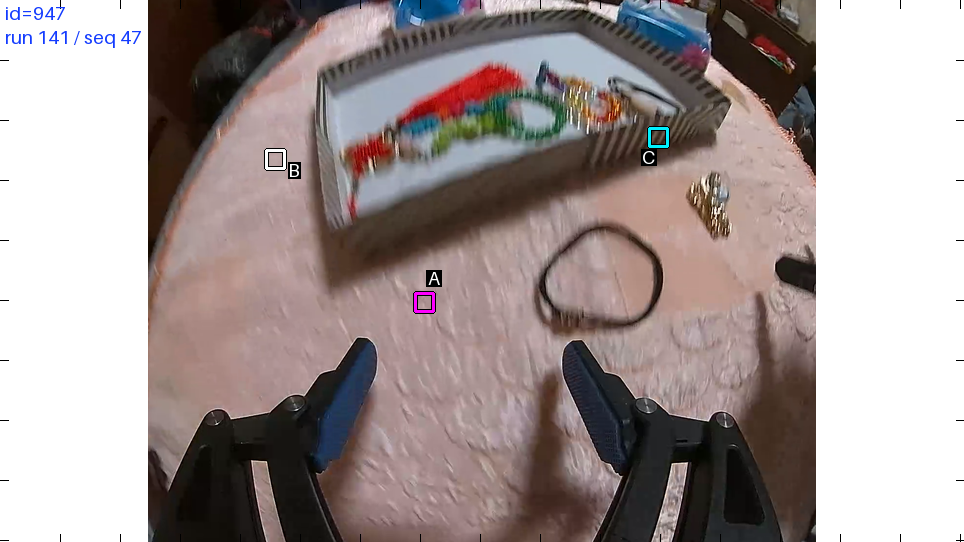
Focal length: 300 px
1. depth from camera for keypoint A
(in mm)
Approximately 151 mm
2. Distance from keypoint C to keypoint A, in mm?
Approximately 193 mm
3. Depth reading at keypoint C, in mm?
Approximately 174 mm
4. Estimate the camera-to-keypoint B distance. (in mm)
Approximately 221 mm
